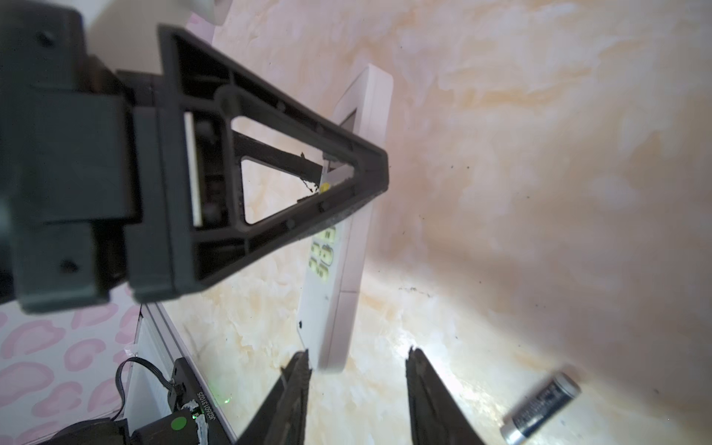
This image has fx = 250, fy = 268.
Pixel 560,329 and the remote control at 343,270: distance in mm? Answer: 110
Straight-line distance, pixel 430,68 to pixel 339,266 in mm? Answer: 147
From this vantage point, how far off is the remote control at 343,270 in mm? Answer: 103
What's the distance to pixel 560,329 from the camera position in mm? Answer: 120
